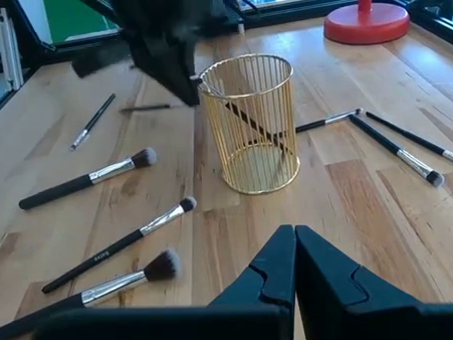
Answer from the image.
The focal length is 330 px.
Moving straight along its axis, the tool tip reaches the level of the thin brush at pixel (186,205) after 18.0 centimeters.
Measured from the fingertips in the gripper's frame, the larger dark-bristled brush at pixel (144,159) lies 14.6 centimeters left, 4.7 centimeters down and 25.0 centimeters forward.
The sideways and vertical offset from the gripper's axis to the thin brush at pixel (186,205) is 8.5 centimeters left and 7.1 centimeters down.
